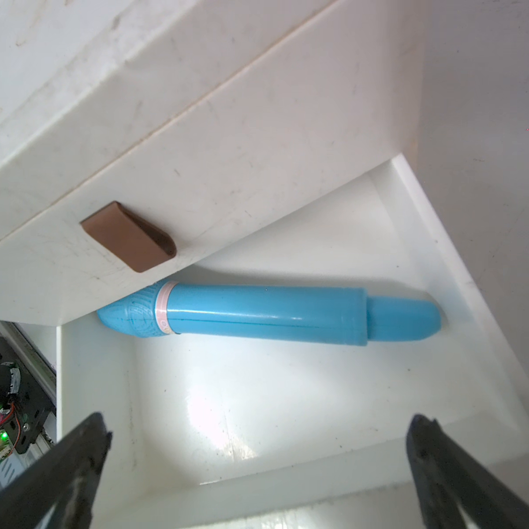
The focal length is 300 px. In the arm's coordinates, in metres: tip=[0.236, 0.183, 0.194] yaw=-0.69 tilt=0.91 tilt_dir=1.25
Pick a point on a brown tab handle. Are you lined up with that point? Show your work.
Brown tab handle: at (127, 235)
Where the gripper would land if it went straight down: (328, 409)
Offset right in the image ≈ -0.052 m
Offset up in the image ≈ 0.068 m
Image right, in the arm's axes = (cos(yaw), sin(yaw)) = (cos(-0.69), sin(-0.69)) = (0.771, -0.637)
Image up, in the arm's axes = (-sin(yaw), cos(yaw)) = (0.637, 0.771)
Move = offset right × image right + offset up × image up = -0.052 × (0.771, -0.637) + 0.068 × (0.637, 0.771) = (0.003, 0.086) m
Target = tip + move = (0.236, 0.183) + (0.003, 0.086) = (0.239, 0.269) m
Length of the move = √(0.003² + 0.086²) = 0.086 m
Lined up (within 0.02 m)? 0.086 ≥ 0.02, so no
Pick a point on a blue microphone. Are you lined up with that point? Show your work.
Blue microphone: at (266, 316)
Where the gripper would land if it went straight down: (328, 409)
Offset right in the image ≈ -0.025 m
Offset up in the image ≈ 0.051 m
Image right, in the arm's axes = (cos(yaw), sin(yaw)) = (cos(-0.69), sin(-0.69)) = (0.771, -0.637)
Image up, in the arm's axes = (-sin(yaw), cos(yaw)) = (0.637, 0.771)
Move = offset right × image right + offset up × image up = -0.025 × (0.771, -0.637) + 0.051 × (0.637, 0.771) = (0.013, 0.055) m
Target = tip + move = (0.236, 0.183) + (0.013, 0.055) = (0.249, 0.238) m
Length of the move = √(0.013² + 0.055²) = 0.057 m
Lined up (within 0.02 m)? 0.057 ≥ 0.02, so no
